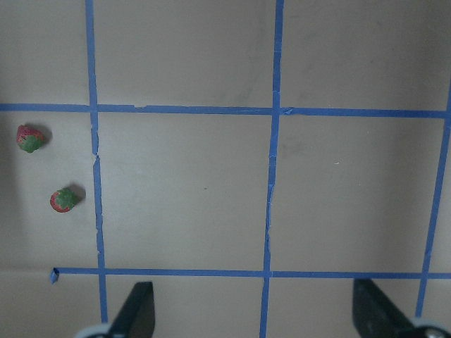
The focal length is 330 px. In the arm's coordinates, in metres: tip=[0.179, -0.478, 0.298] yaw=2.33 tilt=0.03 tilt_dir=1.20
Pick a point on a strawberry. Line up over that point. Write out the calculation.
Strawberry: at (30, 139)
Spot straight below the gripper: (234, 183)
Offset right in the image ≈ -0.262 m
Offset up in the image ≈ 0.071 m
Image right, in the arm's axes = (cos(yaw), sin(yaw)) = (cos(2.33), sin(2.33)) = (-0.688, 0.725)
Image up, in the arm's axes = (-sin(yaw), cos(yaw)) = (-0.725, -0.688)
Move = offset right * image right + offset up * image up = -0.262 * (-0.688, 0.725) + 0.071 * (-0.725, -0.688) = (0.129, -0.239) m
Target = tip + move = (0.179, -0.478) + (0.129, -0.239) = (0.308, -0.717) m
Distance to move = sqrt(0.129^2 + (-0.239)^2) = 0.272 m
Lined up before the move (within 0.02 m)? 0.272 >= 0.02, so no
